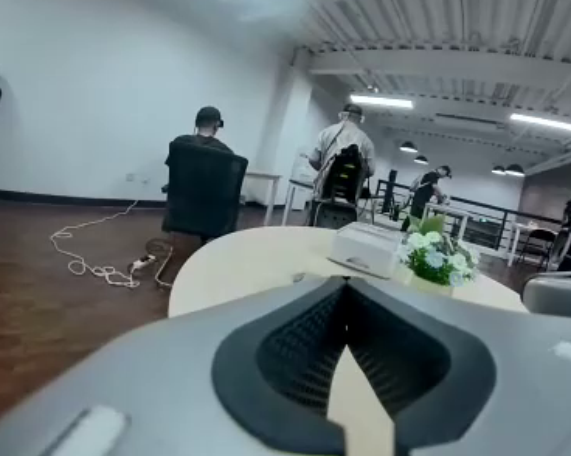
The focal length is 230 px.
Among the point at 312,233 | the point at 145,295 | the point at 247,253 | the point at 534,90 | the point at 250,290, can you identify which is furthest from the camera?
the point at 534,90

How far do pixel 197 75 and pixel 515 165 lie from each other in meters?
6.028

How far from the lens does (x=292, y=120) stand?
3.625m

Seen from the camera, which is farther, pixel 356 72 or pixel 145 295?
pixel 356 72

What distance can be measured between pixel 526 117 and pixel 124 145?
5151 mm

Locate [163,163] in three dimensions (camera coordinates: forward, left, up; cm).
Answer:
(271.9, 149.3, 70.0)

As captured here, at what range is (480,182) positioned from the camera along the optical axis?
13.021 ft

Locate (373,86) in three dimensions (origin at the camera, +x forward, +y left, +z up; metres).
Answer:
(3.118, -1.366, 2.275)

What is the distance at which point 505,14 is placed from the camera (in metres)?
0.975

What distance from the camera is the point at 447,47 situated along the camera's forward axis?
75.62 inches

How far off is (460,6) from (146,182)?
3.964 meters

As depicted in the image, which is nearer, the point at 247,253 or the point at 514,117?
the point at 247,253

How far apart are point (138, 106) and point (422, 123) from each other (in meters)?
5.224

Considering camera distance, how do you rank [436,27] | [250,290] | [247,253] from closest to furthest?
[250,290], [247,253], [436,27]

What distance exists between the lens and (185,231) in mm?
1549

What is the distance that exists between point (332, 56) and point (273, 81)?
1084mm

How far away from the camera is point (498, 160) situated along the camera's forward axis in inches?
140.60

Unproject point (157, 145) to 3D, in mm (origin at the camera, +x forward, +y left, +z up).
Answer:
(2571, 1535, 880)

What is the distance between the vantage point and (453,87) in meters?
2.925

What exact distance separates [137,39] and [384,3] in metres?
2.729

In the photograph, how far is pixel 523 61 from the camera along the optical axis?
1368mm

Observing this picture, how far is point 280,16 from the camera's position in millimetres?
2452

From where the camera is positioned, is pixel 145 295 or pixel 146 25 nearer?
pixel 145 295
